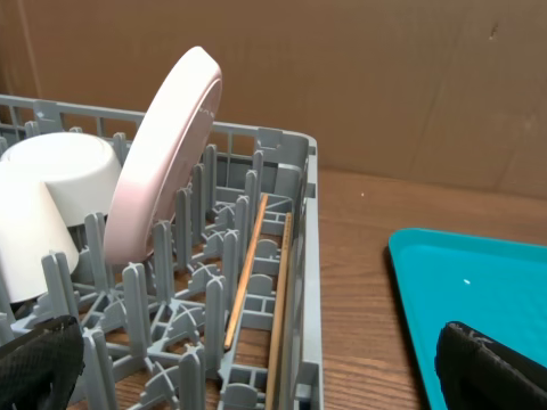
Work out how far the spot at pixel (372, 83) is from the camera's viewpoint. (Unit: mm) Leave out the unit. 554
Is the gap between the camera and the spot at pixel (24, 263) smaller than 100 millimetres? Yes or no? No.
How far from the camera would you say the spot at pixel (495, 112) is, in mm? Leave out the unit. 556
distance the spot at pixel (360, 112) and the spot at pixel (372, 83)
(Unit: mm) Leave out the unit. 45
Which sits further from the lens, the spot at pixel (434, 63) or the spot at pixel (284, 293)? spot at pixel (434, 63)
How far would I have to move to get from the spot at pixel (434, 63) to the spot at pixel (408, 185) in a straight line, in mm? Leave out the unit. 186
